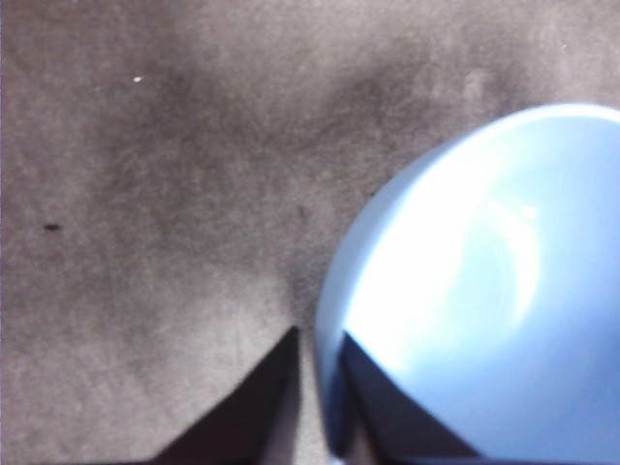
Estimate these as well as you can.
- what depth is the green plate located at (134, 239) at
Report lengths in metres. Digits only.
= can't see any green plate
- Where in the image do you see a bowl, and how far from the camera (in metres)?
= (484, 291), 0.163 meters
- Find the depth of the point at (576, 302). Report lengths in metres. Digits only.
= 0.160
- How far would I have to move to get from the point at (369, 53) to the point at (219, 144) in a straight line? Report lengths in metres. Digits only.
= 0.062
